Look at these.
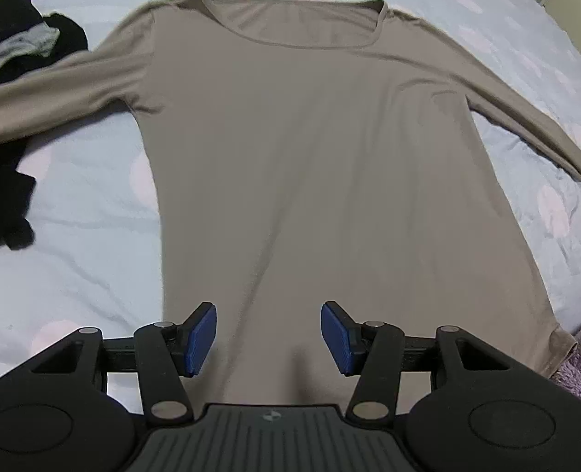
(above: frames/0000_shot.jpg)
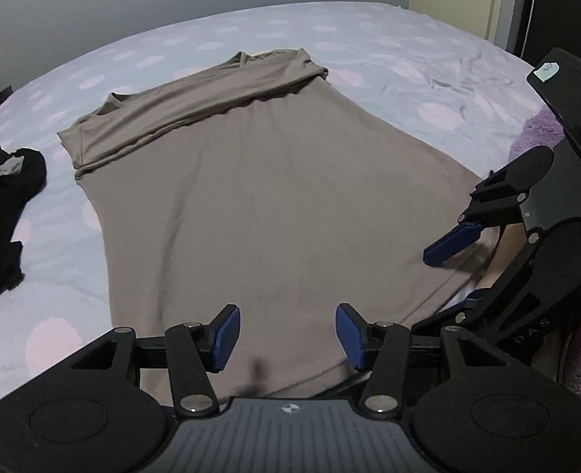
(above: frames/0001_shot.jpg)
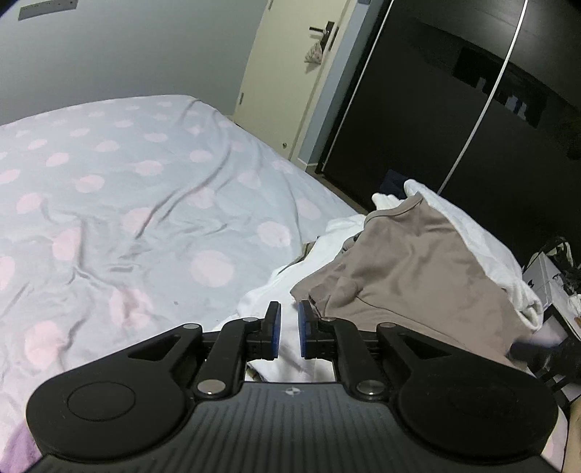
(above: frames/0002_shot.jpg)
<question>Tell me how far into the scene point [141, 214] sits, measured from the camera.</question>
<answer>About 43.0 centimeters from the camera.</answer>
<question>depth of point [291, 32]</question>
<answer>Maybe 147.3 centimeters.</answer>
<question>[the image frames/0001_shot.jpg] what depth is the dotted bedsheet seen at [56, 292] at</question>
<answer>Somewhere near 21.5 centimeters.</answer>
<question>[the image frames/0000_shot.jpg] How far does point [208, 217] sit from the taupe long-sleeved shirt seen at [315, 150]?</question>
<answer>About 10.5 centimeters.</answer>
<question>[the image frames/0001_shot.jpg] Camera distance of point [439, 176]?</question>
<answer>29.0 centimeters from the camera.</answer>
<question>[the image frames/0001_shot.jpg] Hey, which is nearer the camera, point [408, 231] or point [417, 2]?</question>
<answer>Point [408, 231] is closer to the camera.</answer>
